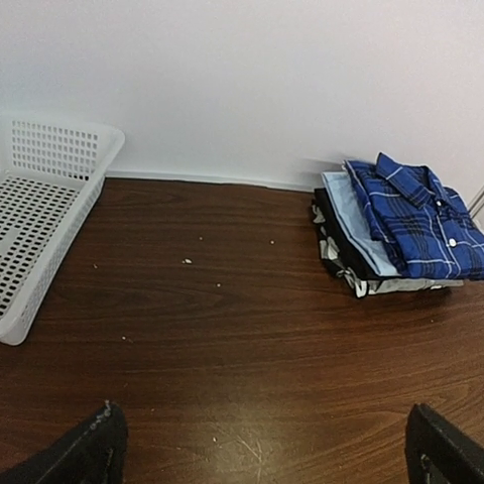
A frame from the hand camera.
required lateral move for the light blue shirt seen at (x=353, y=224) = right
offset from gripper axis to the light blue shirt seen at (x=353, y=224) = right: 13 cm, then down: 8 cm
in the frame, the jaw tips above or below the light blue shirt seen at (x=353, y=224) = below
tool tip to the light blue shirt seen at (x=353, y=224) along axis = 41 cm
